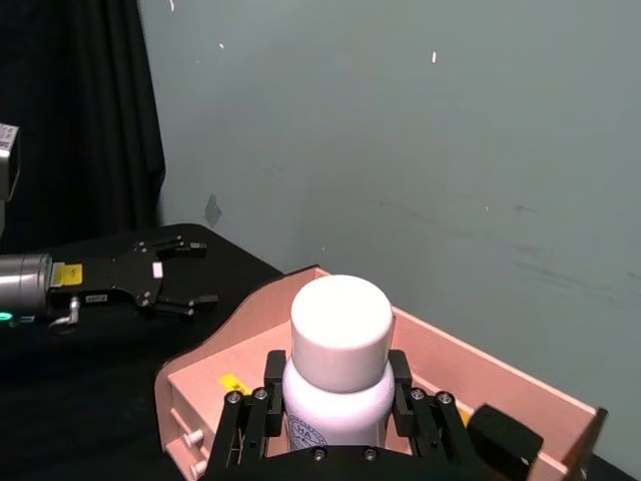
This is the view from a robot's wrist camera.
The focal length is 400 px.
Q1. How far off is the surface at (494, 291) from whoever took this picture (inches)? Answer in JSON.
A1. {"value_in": 17}

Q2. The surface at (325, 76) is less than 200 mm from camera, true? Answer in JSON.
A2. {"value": false}

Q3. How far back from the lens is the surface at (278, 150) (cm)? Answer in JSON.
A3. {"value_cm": 66}

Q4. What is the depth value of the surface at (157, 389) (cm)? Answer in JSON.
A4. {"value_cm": 33}

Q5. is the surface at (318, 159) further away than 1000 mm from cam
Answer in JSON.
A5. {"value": false}

